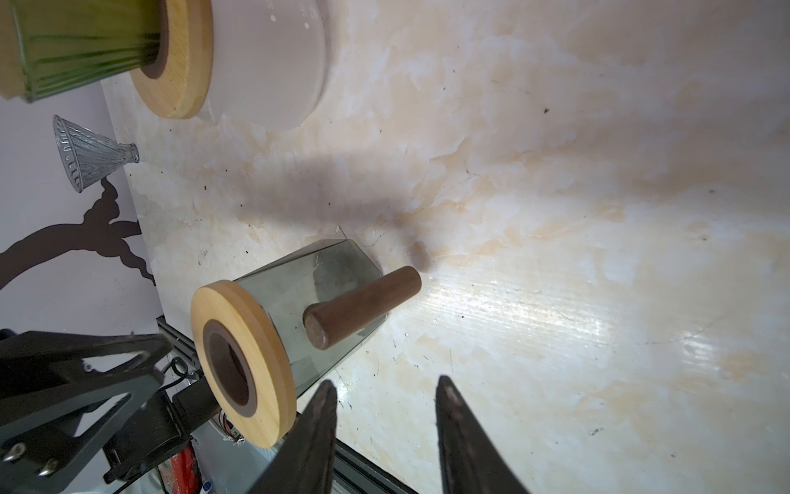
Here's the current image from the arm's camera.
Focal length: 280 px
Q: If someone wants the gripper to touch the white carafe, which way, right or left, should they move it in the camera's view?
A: Left
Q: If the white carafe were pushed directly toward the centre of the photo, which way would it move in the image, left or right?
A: Right
